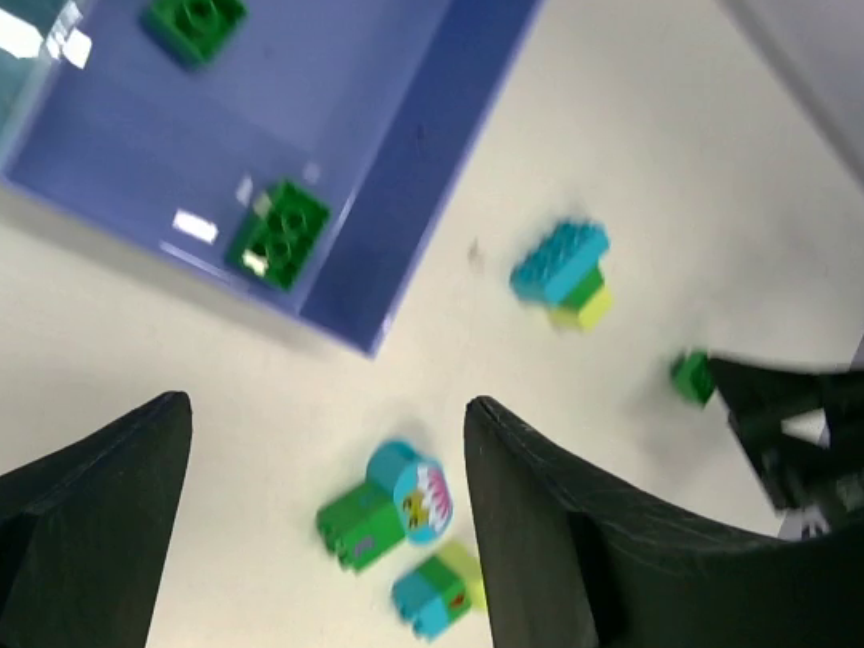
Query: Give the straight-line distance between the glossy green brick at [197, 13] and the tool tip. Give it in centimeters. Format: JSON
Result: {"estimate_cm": 19.9}
